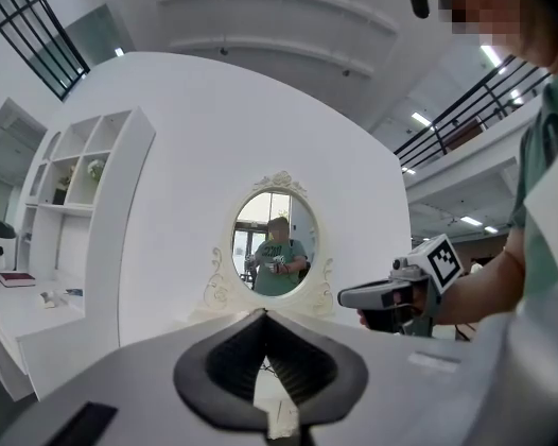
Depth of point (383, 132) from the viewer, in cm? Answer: About 387.8 centimetres from the camera.
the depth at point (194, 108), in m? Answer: Roughly 0.934 metres.
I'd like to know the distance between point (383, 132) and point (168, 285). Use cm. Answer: 556.1 centimetres
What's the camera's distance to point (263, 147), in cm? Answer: Around 93.7 centimetres.
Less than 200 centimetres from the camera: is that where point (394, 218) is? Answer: yes
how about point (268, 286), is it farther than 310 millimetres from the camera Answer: yes
